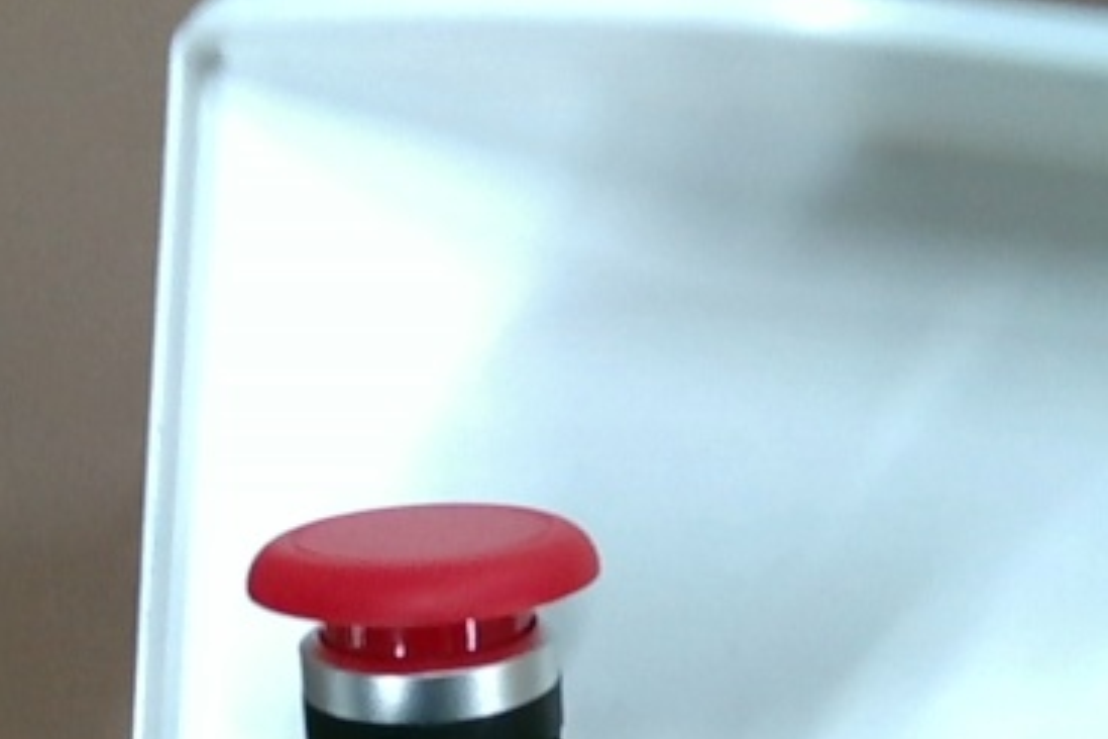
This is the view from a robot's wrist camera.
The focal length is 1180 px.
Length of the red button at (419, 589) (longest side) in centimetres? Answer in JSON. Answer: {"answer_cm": 3.9}
